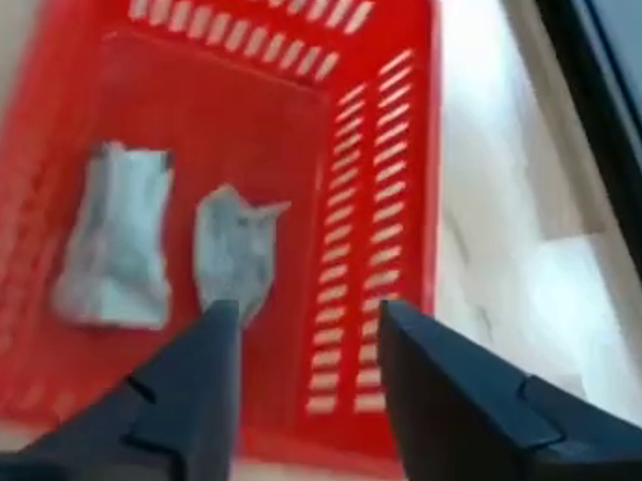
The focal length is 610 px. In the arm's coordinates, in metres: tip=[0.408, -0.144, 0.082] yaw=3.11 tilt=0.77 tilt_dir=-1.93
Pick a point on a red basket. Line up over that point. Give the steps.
Red basket: pixel (234, 45)
Going straight down, the gripper lands at: (212, 386)
Offset right in the picture ≈ 0.001 m
Offset up in the picture ≈ 0.118 m
Picture right, in the arm's axes = (cos(yaw), sin(yaw)) = (cos(3.11), sin(3.11)) = (-1.000, 0.032)
Picture up, in the arm's axes = (-sin(yaw), cos(yaw)) = (-0.032, -1.000)
Move = offset right × picture right + offset up × picture up = 0.001 × (-1.000, 0.032) + 0.118 × (-0.032, -1.000) = (-0.005, -0.118) m
New position = tip + move = (0.408, -0.144) + (-0.005, -0.118) = (0.403, -0.262) m
Distance to move = √((-0.005)² + (-0.118)²) = 0.118 m
Lined up to begin with (within 0.02 m)? 0.118 ≥ 0.02, so no
